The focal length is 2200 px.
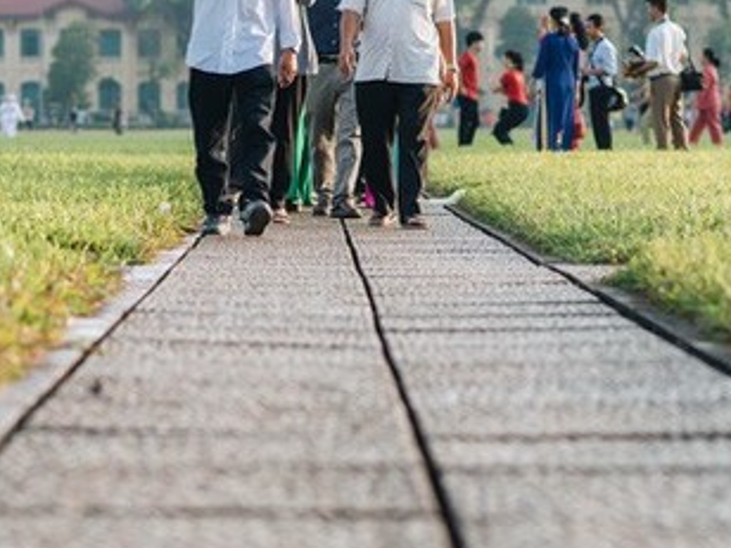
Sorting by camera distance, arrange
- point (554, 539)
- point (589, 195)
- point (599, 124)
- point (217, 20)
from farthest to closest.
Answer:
point (599, 124) > point (589, 195) > point (217, 20) > point (554, 539)

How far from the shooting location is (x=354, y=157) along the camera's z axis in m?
12.8

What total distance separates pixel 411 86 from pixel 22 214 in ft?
8.67

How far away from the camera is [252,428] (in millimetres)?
4430

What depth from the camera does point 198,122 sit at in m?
11.0

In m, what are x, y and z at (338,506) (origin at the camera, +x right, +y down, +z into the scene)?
(-0.04, 0.38, 3.60)

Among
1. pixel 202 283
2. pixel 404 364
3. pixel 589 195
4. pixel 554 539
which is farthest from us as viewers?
pixel 589 195

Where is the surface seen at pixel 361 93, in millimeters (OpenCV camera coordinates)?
(-20, -966, 11846)

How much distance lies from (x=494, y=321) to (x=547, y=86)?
20.0 meters

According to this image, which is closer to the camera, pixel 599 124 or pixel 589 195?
pixel 589 195

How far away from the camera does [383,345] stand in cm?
601

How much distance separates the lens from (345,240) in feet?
35.4

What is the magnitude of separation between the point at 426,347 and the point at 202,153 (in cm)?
519

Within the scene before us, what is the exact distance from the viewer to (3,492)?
3.68m

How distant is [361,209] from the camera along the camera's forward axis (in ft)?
44.4

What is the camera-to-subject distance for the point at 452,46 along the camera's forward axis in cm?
1196

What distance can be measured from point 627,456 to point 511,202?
351 inches

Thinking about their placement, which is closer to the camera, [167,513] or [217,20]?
[167,513]

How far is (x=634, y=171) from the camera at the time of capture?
1722 centimetres

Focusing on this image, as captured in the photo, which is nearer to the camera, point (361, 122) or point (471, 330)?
point (471, 330)

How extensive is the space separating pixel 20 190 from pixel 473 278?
18.5ft

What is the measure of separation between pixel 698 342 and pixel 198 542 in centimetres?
289

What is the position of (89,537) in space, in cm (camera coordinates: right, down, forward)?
(-42, 40, 333)
